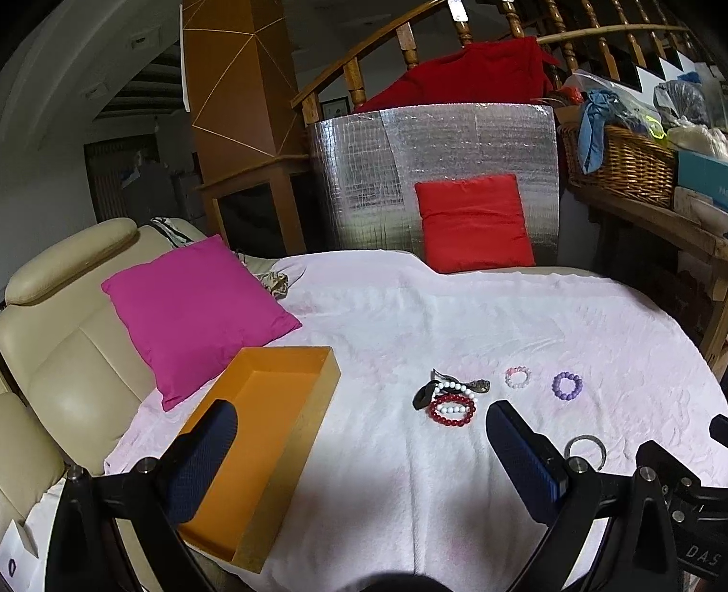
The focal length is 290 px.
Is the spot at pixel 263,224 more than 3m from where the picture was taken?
no
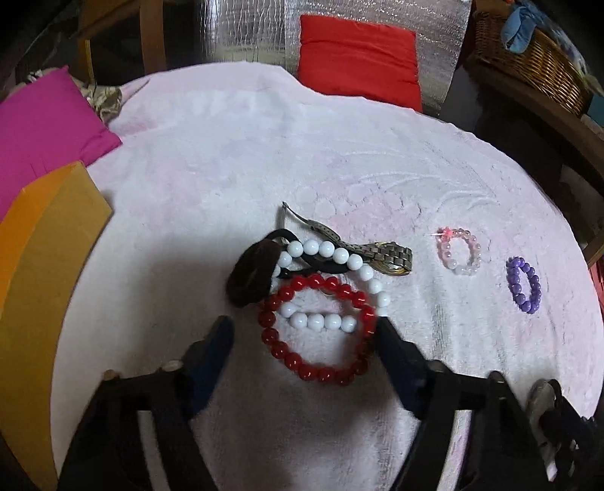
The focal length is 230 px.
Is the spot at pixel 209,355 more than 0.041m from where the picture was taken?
yes
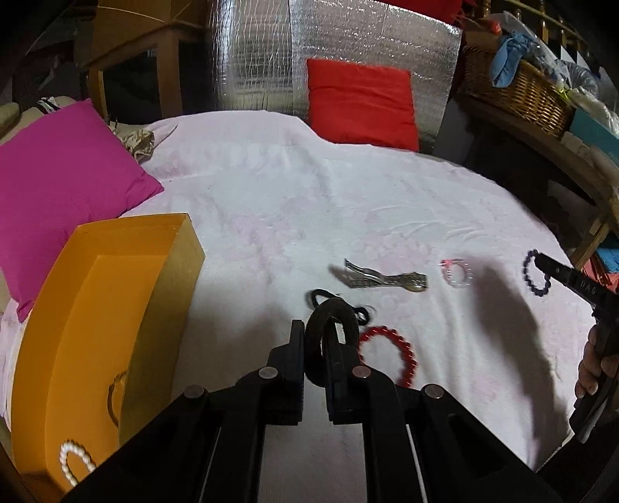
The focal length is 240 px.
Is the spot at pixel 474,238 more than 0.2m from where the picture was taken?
yes
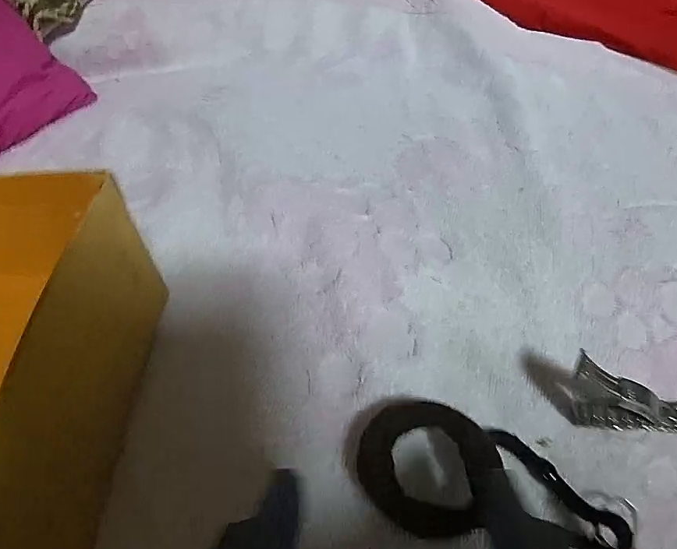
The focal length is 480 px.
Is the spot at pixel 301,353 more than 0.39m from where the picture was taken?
no
